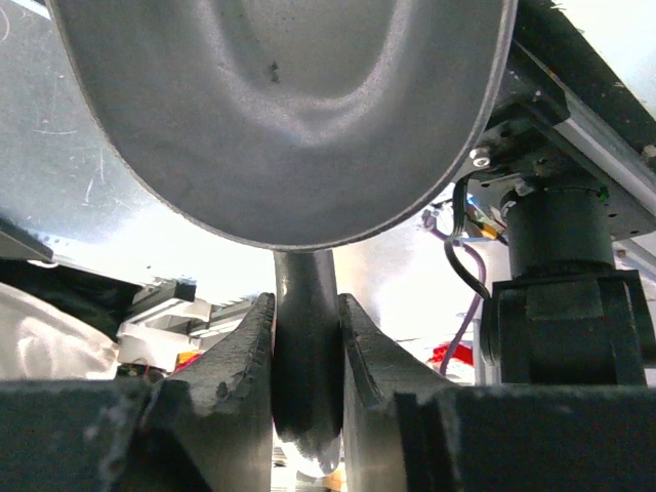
Please report the distance between the lens and the spot at pixel (337, 137). Tell me briefly.
Answer: 110 mm.
Compute the depth of the spot at pixel (584, 27) in camera coordinates. Tell me briefly.
Answer: Approximately 205 mm.
How far is the spot at pixel (237, 170) from where the picture was taken? Tell me briefly.
Answer: About 107 mm.
Taking 100 mm as the threshold, is the spot at pixel (475, 47) beyond it from the camera? Answer yes or no.
Answer: No.
